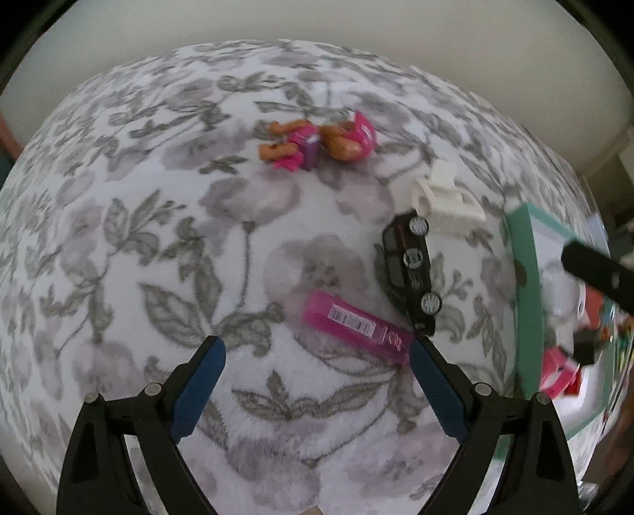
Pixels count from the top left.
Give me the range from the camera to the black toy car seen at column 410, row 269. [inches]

4.8 in.

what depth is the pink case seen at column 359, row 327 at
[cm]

12.7 cm from the camera.

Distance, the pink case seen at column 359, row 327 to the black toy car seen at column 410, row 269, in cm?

About 4.1 cm.

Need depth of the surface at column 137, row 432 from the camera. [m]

0.044 m or so.

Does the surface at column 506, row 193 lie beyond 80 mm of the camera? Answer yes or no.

yes

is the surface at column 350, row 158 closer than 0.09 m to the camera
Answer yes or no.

no

